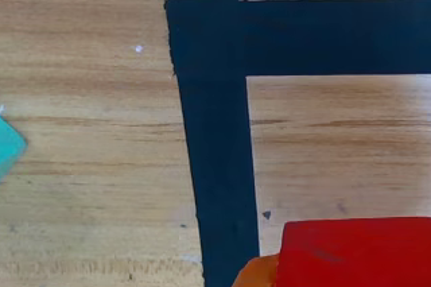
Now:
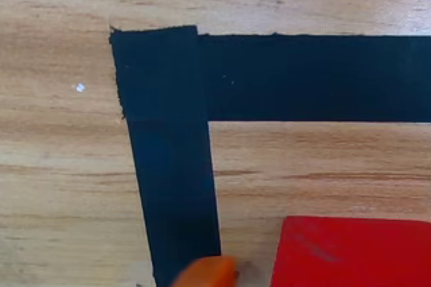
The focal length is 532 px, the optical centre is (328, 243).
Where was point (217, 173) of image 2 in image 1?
[253, 122]
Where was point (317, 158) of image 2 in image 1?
[339, 107]
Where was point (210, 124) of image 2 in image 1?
[248, 79]
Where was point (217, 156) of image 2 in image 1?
[253, 108]
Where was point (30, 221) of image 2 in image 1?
[91, 168]
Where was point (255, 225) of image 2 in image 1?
[285, 169]
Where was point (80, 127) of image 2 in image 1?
[137, 83]
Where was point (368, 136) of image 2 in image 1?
[383, 87]
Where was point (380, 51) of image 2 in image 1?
[392, 12]
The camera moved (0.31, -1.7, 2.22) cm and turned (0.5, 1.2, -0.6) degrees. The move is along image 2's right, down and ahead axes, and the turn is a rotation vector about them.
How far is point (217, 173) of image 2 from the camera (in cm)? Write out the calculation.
Same point in image 1: (253, 122)
Lens distortion: small
Corrected for the turn = (253, 122) rotated by (-0.5, -1.2, 0.6) degrees = (243, 126)
Shift in y = 126 - 173 = -47 px
Pixels from centre = 126 - 243 = -117 px
Depth = (focal length × move down - pixels from centre × move ahead) / shift = (532 × (-1.7) - (-117) × 2.22) / (-47) = (-904.4 - (-259.74)) / (-47) = -644.66 / (-47) = 13.7 cm
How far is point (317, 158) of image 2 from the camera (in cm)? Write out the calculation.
Same point in image 1: (339, 107)
Lens distortion: small
Corrected for the turn = (339, 107) rotated by (-0.5, -1.2, 0.6) degrees = (329, 112)
Shift in y = 112 - 158 = -46 px
Pixels from centre = 112 - 243 = -131 px
Depth = (focal length × move down - pixels from centre × move ahead) / shift = (532 × (-1.7) - (-131) × 2.22) / (-46) = (-904.4 - (-290.82)) / (-46) = -613.58 / (-46) = 13.3 cm
